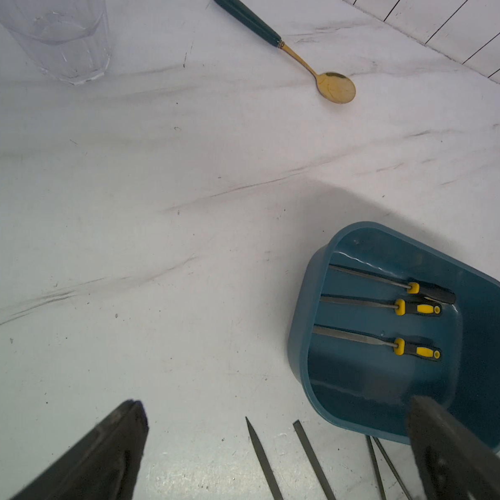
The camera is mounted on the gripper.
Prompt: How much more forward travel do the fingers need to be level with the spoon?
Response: 31 centimetres

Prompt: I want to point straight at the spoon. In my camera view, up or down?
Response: up

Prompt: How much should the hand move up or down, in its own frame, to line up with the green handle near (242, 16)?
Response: up 16 centimetres

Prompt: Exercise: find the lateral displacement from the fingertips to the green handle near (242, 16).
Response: left 3 centimetres

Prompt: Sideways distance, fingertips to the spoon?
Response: right 8 centimetres

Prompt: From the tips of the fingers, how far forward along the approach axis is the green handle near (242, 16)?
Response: 32 centimetres

